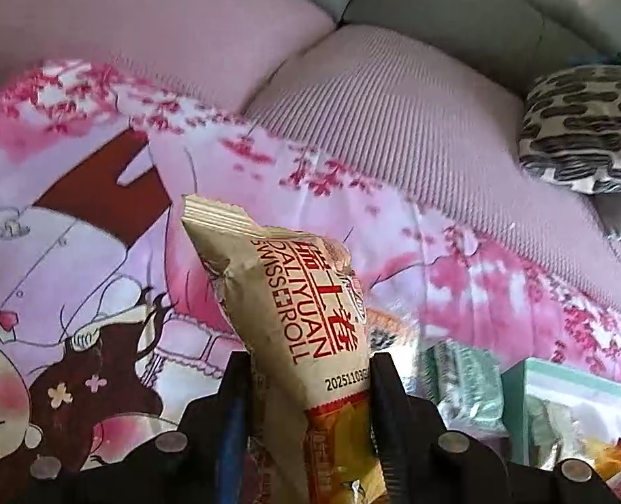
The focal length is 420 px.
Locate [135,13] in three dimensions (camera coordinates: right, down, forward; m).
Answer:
(-0.251, -0.344, 0.493)

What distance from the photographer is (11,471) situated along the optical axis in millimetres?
146

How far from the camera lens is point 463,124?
20.50 inches

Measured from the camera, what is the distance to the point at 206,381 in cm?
21.7

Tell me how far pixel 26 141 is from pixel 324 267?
281 millimetres

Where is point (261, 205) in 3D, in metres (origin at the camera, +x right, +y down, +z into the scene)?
(-0.036, -0.035, 0.311)

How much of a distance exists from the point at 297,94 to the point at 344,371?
1.416 feet

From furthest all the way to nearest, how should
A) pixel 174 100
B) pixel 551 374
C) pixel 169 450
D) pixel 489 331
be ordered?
pixel 174 100 > pixel 489 331 > pixel 551 374 > pixel 169 450

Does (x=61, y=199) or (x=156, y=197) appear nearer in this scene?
(x=61, y=199)

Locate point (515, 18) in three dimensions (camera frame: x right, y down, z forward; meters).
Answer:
(0.450, -0.512, 0.732)

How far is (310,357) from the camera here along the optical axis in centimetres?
9.7

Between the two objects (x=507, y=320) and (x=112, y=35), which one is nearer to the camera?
(x=507, y=320)

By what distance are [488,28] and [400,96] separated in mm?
440

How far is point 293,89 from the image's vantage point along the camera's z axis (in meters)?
0.480

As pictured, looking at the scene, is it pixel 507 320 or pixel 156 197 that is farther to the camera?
pixel 507 320

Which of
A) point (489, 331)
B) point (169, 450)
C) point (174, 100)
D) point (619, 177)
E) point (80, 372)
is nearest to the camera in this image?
point (169, 450)

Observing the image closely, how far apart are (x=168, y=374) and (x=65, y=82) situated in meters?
0.296

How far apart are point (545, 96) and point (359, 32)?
1.216 feet

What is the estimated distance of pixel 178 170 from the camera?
0.979ft

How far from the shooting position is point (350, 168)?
38.4cm

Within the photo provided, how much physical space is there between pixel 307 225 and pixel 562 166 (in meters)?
0.386

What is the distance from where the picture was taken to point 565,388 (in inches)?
11.25

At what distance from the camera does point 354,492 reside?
8.8 centimetres
